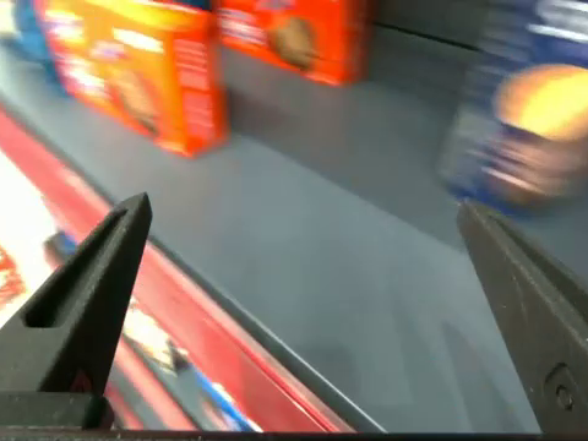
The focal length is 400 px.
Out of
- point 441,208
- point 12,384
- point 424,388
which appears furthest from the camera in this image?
point 441,208

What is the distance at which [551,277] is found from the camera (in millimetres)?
94

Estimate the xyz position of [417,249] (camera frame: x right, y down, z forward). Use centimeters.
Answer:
(8.2, 1.9, 27.1)

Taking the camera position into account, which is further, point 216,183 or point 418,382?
point 216,183

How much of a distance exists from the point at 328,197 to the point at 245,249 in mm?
78

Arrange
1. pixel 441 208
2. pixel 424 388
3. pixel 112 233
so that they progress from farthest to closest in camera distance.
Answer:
pixel 441 208, pixel 424 388, pixel 112 233

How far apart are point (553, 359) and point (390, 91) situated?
0.38 m

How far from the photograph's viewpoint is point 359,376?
209 millimetres

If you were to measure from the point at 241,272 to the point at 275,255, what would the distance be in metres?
0.03

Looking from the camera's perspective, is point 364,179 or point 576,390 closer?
point 576,390

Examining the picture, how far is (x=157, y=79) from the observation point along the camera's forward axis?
302 mm

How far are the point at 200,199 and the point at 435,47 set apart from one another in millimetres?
276

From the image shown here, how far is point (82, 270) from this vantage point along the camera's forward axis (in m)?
0.09

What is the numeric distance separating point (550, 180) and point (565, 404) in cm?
21.6

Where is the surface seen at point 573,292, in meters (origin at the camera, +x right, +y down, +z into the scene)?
(0.061, 0.016, 0.089)

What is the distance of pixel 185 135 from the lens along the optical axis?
1.068 ft

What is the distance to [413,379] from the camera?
0.686 feet

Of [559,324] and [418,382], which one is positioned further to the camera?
[418,382]

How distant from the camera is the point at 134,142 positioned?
1.156 ft

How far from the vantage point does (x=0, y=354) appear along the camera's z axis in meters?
0.07

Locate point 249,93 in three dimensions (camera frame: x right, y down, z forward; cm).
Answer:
(-4.7, -13.3, 41.9)

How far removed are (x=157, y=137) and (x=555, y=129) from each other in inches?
11.51

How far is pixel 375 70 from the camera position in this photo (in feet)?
1.48
